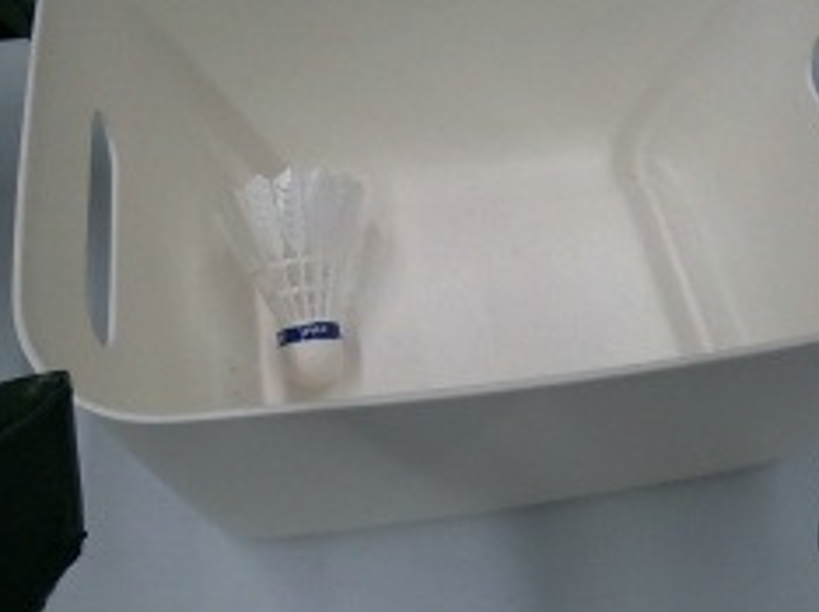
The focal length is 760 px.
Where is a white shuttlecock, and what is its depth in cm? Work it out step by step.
Location: (295, 225)
Endpoints: (280, 344), (300, 174)
Apparent span = √((300 - 280)² + (344 - 174)²) = 171 px
Physical span ≈ 6.5 cm
Distance from the camera = focal length × physical span / apparent span = 760 × 6.5 / 171 = 28.9 cm
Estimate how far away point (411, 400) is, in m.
0.155
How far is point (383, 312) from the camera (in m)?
0.327
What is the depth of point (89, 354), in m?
0.200
